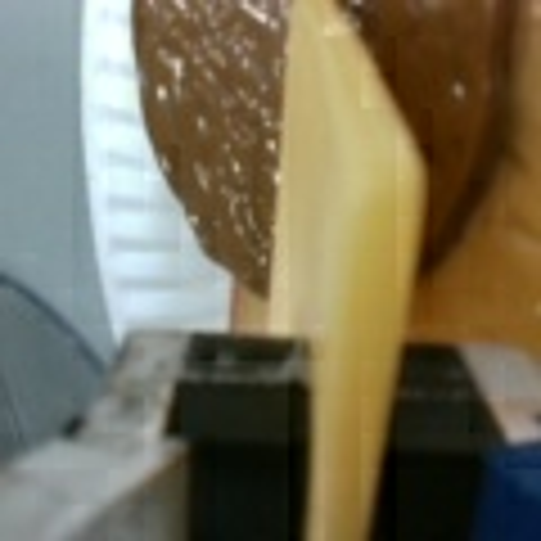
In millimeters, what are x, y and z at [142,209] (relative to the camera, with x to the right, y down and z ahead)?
(-31, -17, 139)

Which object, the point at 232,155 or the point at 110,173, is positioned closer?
the point at 232,155

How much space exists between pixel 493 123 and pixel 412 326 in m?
0.030

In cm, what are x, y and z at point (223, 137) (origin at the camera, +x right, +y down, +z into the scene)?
(-1.1, -2.5, 11.1)

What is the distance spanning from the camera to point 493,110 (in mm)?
77

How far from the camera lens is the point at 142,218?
0.140 metres

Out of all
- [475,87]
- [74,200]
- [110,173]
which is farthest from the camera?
[74,200]

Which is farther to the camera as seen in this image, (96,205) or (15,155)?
(15,155)

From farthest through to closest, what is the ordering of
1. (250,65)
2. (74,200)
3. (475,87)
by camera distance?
(74,200) > (250,65) > (475,87)

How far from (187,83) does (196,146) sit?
0.033 feet

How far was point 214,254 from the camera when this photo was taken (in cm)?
12.0

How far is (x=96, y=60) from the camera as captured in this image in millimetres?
132

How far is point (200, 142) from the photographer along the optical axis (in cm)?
11.5

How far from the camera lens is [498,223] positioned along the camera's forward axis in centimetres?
8.3

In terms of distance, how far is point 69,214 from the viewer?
0.662 feet

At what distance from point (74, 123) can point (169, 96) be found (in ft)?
0.275

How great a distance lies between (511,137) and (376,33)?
0.070 feet

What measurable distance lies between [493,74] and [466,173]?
0.011 metres

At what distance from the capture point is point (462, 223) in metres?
0.084

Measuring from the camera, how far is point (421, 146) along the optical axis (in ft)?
0.271

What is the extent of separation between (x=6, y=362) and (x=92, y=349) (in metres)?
0.066

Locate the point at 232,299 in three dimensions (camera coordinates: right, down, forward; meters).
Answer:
(-0.011, 0.001, 0.126)

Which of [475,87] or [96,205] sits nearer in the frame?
[475,87]
